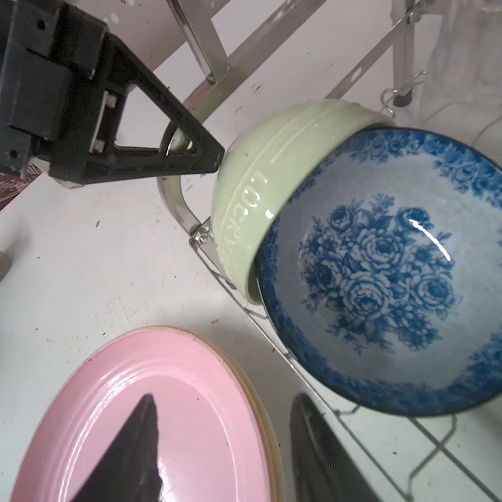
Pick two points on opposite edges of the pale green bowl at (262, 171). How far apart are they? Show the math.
Real size ~ 9.0 cm
Edge pixels: (219, 259), (338, 100)
Apparent size = sqrt((338 - 219)**2 + (259 - 100)**2) = 199 px
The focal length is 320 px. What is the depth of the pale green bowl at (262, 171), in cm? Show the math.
Depth = focal length * real size / apparent size = 320 * 9.0 / 199 = 14.5 cm
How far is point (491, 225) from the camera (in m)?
0.135
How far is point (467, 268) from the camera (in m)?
0.142
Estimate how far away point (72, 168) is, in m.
0.147
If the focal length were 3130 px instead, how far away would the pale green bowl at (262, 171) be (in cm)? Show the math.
Depth = focal length * real size / apparent size = 3130 * 9.0 / 199 = 141.6 cm
